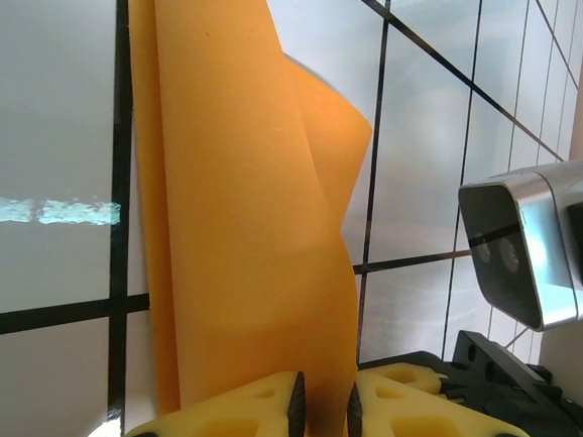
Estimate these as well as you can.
Along where the gripper points, the separation between its tips and the paper at (243,202) is 1.4 cm.
Taken left-right from the claw, the paper at (243,202) is located 1.9 cm to the left.
Aiming the end effector at the paper at (243,202) requires, in the camera image, a move up.
